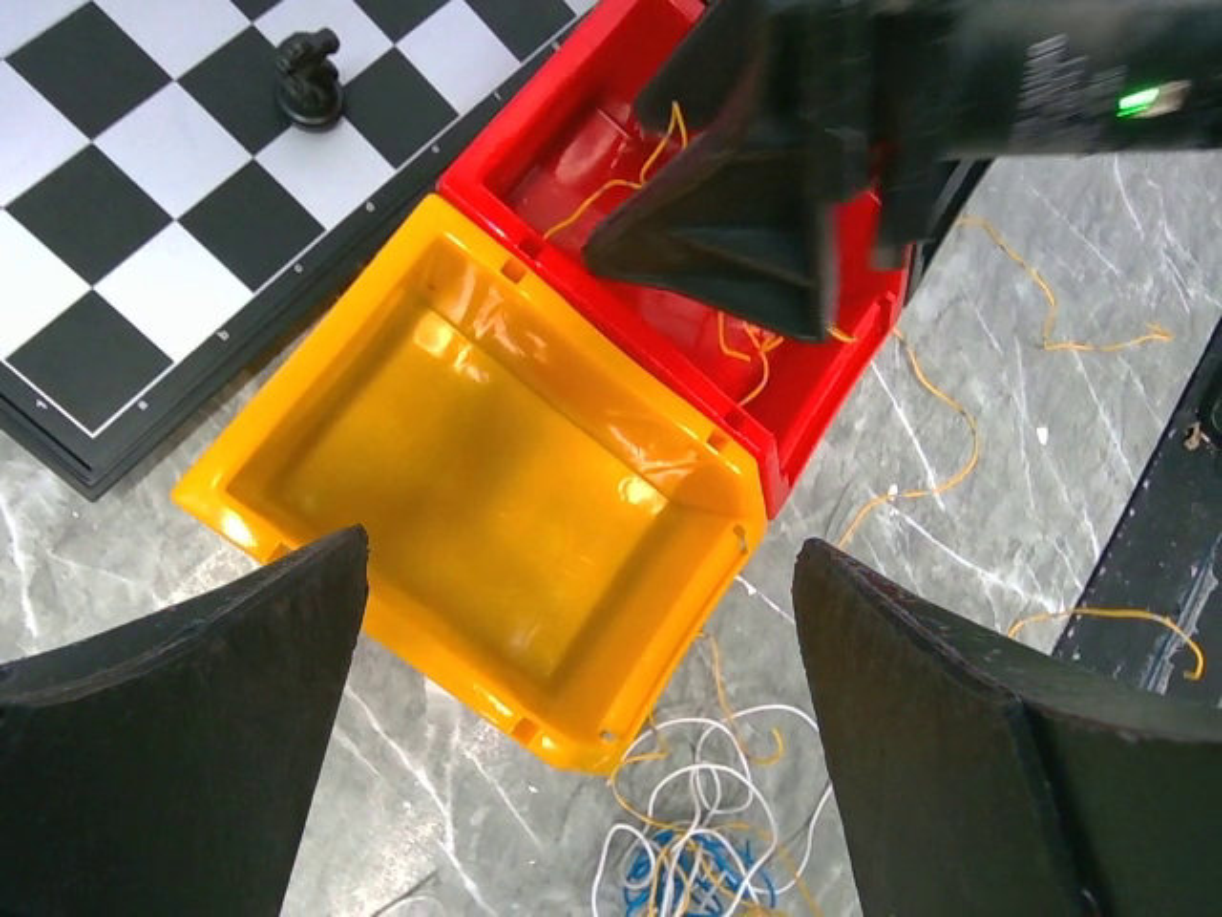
Looking at this image, is the chessboard located at x=180, y=224 placed to the right or the left of the yellow bin located at x=562, y=516?
Answer:
left
Up or down in the image: which way must the yellow bin located at x=562, y=516 move to reach the chessboard located at x=180, y=224?
Answer:
up
The yellow bin located at x=562, y=516 wider than 17 centimeters?
Answer:
no
